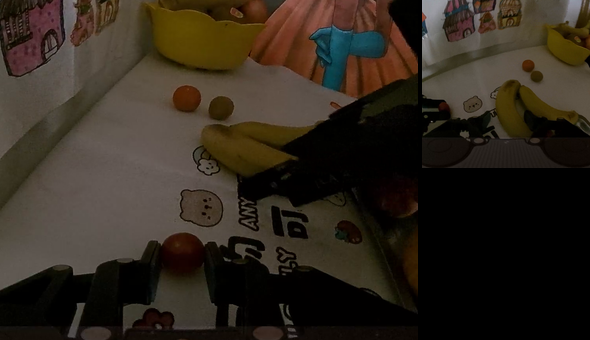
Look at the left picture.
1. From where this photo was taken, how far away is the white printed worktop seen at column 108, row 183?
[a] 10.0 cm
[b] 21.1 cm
[b] 21.1 cm
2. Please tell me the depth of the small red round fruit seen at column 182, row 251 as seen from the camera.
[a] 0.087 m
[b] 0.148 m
[b] 0.148 m
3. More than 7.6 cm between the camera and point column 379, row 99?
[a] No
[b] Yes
[b] Yes
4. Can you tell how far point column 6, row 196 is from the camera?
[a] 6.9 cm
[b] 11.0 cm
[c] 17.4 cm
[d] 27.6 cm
[c] 17.4 cm
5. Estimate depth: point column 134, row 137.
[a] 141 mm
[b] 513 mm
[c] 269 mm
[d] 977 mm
[c] 269 mm
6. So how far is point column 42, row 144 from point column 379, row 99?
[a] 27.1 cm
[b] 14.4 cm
[a] 27.1 cm
